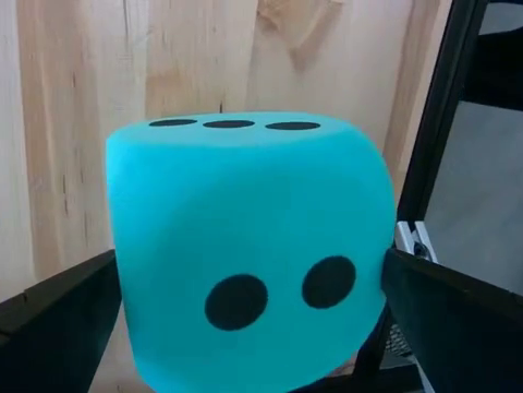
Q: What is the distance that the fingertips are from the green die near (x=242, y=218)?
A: 1.1 in
